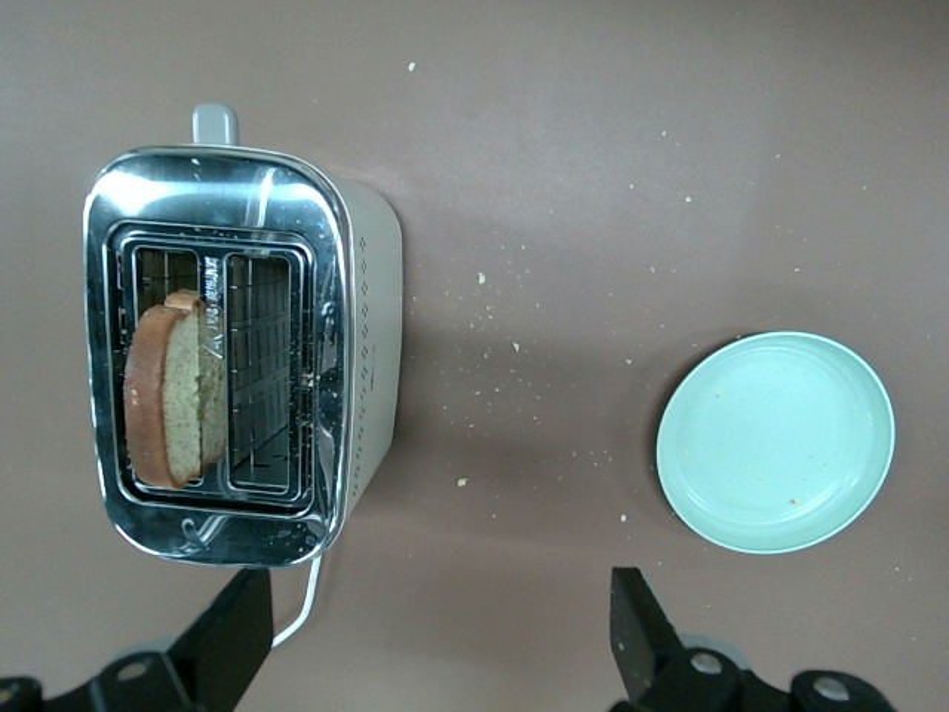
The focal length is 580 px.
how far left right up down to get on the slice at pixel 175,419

Left: 5.8 inches, up: 0.8 inches

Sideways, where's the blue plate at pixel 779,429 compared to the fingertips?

Right: 10.7 inches

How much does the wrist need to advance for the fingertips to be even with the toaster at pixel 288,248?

About 6.1 inches

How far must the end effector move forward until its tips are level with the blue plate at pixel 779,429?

About 13.2 inches

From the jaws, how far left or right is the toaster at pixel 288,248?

Left: 3.7 inches

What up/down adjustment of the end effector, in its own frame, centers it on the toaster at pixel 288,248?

Up: 4.3 inches

